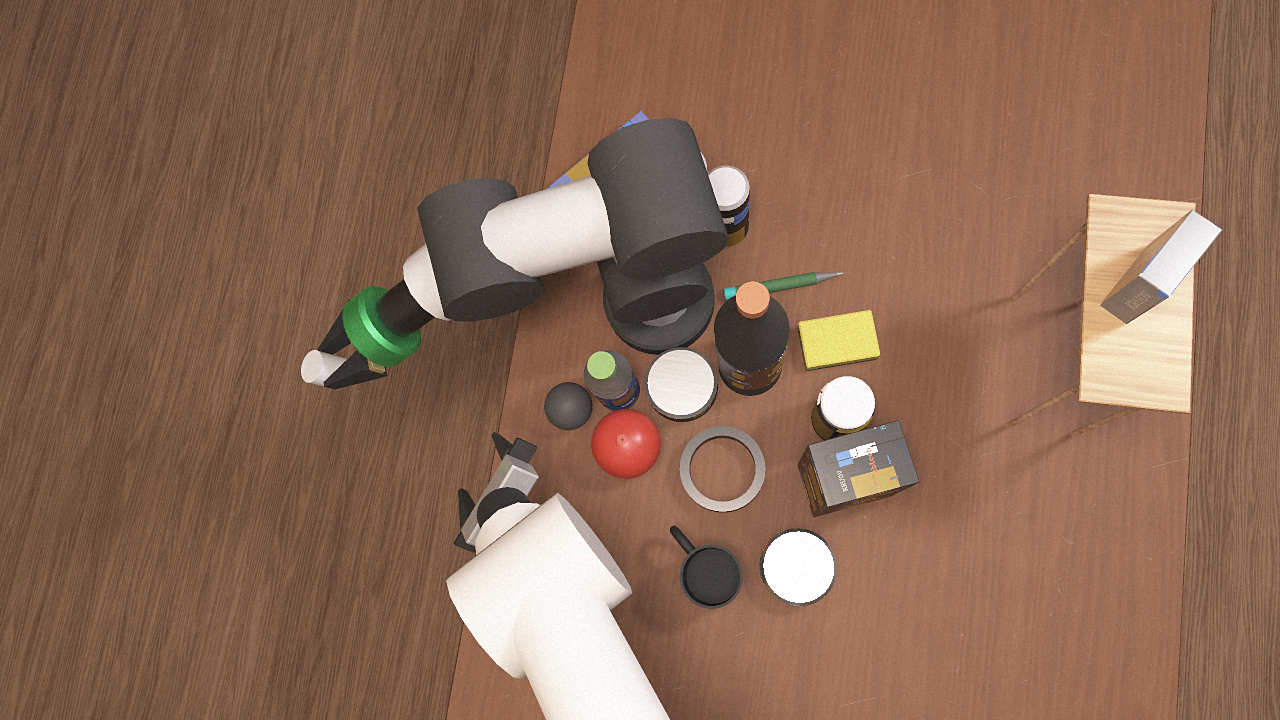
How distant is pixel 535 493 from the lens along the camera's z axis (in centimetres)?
118.5

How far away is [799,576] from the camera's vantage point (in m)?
1.101

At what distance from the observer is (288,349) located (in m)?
1.964

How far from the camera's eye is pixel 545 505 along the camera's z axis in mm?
801

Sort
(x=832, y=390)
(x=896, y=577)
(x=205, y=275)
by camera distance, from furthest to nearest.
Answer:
1. (x=205, y=275)
2. (x=896, y=577)
3. (x=832, y=390)

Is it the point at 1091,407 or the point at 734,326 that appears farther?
the point at 1091,407

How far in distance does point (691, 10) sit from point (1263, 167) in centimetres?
122.3

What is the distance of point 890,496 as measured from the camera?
113.8cm

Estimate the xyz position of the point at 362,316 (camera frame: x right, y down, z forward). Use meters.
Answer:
(-0.282, -0.044, 1.016)

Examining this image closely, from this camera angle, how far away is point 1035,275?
1.083m

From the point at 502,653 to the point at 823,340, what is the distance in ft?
1.863

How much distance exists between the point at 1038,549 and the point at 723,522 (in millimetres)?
352

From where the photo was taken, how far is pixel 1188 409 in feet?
2.810

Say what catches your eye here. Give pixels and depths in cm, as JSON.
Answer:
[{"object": "marker", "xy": [787, 282], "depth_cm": 119.1}, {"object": "sponge", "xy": [838, 340], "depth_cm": 116.1}]

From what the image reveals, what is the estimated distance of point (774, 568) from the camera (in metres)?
1.105

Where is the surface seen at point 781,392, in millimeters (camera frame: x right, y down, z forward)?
(167, 38, 1180)

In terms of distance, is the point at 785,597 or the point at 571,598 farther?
the point at 785,597

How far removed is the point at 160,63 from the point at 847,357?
5.614 feet
